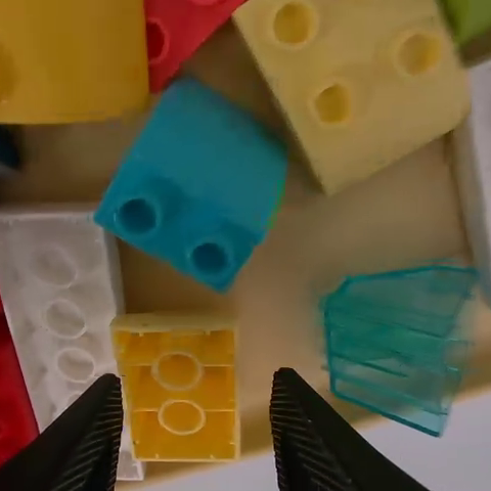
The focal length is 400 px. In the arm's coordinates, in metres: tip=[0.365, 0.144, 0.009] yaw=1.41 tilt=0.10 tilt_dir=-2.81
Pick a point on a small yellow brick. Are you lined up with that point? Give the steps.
Small yellow brick: pixel (179, 393)
Where the gripper would land: (200, 361)
Gap right in the image ≈ -0.005 m
Gap up in the image ≈ -0.010 m
Image right, in the arm's axes = (cos(yaw), sin(yaw)) = (cos(1.41), sin(1.41)) = (0.160, 0.987)
Image up, in the arm's axes = (-sin(yaw), cos(yaw)) = (-0.987, 0.160)
Move = gap right × image right + gap up × image up = -0.005 × (0.160, 0.987) + (-0.010) × (-0.987, 0.160) = (0.009, -0.007) m
Target = tip + move = (0.365, 0.144) + (0.009, -0.007) = (0.374, 0.137) m
Length of the move = √(0.009² + (-0.007)²) = 0.011 m
Lined up (within 0.02 m)? 0.011 < 0.02, so yes
